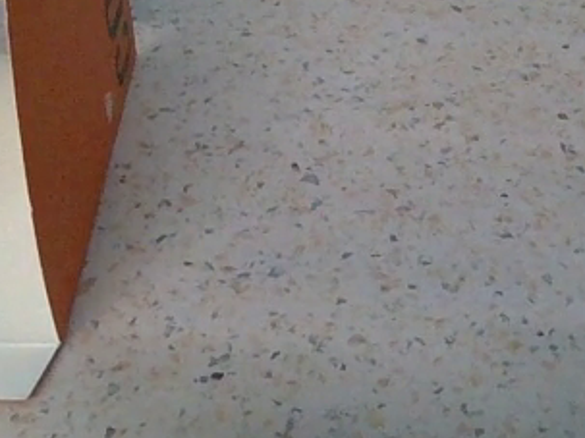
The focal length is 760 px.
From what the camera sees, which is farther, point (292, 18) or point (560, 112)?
point (292, 18)

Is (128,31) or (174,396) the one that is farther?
(128,31)

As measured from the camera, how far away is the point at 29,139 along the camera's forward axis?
164 millimetres

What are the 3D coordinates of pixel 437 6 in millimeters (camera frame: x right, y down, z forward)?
(56, -83, 287)

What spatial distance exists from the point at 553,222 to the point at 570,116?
4.9 cm

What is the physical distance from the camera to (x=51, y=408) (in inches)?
7.16

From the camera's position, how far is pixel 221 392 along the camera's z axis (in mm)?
184

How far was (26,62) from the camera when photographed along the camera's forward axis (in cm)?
16.2

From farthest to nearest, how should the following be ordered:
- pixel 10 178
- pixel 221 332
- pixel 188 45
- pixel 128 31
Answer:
pixel 188 45 → pixel 128 31 → pixel 10 178 → pixel 221 332

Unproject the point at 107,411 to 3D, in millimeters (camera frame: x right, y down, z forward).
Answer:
(-43, 45, 181)

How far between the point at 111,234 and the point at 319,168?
0.209 ft

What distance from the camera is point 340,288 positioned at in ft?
0.67

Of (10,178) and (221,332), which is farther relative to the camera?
(10,178)

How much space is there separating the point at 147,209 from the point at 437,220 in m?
0.08

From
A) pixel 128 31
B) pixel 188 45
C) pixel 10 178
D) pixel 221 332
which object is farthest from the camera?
pixel 188 45

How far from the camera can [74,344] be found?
192 mm

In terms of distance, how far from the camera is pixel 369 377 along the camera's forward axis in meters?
0.19

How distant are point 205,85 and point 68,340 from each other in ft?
0.33

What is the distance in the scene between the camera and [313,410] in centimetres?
18.1

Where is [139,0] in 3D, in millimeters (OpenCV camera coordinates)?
(-56, -81, 285)

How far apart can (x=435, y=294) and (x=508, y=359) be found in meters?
0.03

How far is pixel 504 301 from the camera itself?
0.660ft

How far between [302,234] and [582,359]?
0.08 metres
